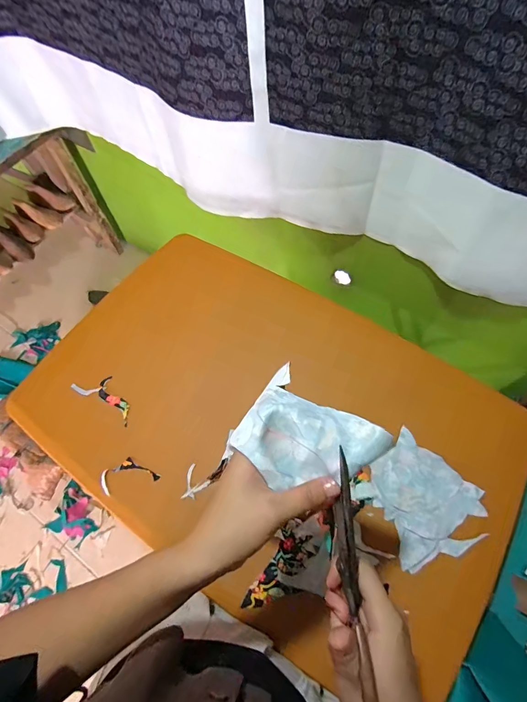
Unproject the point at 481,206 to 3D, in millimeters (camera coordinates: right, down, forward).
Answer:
(374, -248, 627)

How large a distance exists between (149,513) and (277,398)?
14.36 inches

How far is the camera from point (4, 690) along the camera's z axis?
206mm

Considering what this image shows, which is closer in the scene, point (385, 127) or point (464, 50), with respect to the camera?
point (464, 50)

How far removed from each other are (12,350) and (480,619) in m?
1.629

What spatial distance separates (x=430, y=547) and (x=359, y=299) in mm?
670

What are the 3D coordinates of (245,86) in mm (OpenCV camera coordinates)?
(-32, -465, 640)

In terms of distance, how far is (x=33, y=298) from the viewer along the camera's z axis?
148.9cm

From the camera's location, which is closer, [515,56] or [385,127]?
[515,56]

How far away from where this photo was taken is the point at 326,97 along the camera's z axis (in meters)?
0.604

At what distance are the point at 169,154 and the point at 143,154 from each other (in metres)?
0.144

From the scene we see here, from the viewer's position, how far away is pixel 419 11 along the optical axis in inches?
18.63

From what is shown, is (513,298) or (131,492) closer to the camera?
(131,492)

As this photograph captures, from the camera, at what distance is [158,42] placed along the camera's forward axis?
0.638 metres

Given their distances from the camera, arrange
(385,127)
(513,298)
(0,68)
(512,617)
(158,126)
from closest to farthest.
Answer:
(512,617) → (385,127) → (513,298) → (158,126) → (0,68)

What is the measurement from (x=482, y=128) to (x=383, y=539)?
0.603 meters

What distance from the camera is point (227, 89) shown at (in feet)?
2.124

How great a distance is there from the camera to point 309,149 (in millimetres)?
707

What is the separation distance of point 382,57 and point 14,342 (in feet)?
4.978

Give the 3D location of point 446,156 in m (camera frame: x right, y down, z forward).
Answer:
(0.299, -0.318, 0.598)

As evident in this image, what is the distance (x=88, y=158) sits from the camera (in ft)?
4.171

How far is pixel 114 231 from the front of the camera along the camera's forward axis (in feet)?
5.046

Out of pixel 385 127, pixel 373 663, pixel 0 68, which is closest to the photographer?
pixel 373 663
